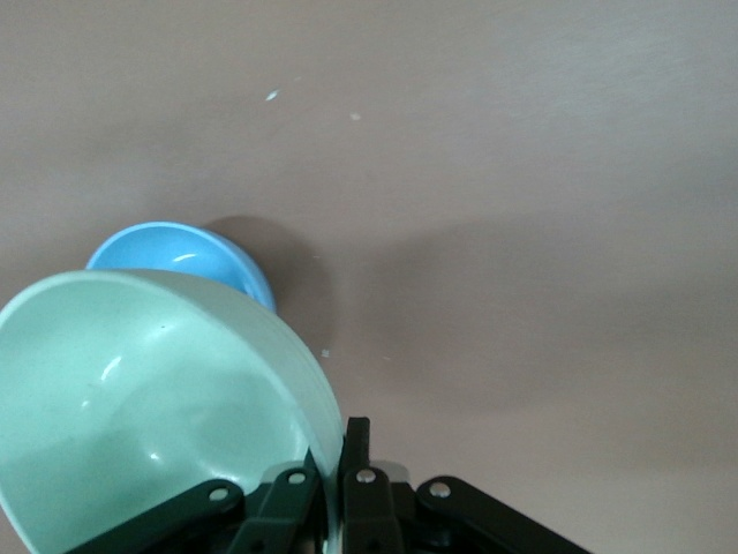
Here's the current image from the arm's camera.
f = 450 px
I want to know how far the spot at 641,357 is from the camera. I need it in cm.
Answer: 29.9 centimeters
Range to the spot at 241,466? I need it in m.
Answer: 0.191 meters
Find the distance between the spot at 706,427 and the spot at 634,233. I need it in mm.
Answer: 147 millimeters
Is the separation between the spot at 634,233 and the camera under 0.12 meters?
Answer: no
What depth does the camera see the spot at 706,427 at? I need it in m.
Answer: 0.304 meters
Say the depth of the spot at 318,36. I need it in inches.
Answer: 11.0 inches
